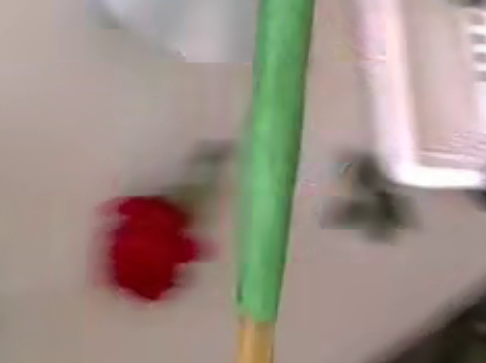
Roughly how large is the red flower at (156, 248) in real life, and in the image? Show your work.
Physical span ≈ 7.7 cm
Endpoints: (156, 197), (156, 299)
Span in the image = 299 - 197 = 102 px
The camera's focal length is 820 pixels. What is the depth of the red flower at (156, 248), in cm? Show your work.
Distance from the camera = focal length · physical span / span in the image = 820 · 7.7 / 102 = 61.9 cm
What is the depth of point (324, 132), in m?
0.84
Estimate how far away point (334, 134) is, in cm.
85.2
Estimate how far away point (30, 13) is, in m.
0.60
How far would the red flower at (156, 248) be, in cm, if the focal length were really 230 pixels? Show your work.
Distance from the camera = focal length · physical span / span in the image = 230 · 7.7 / 102 = 17.4 cm
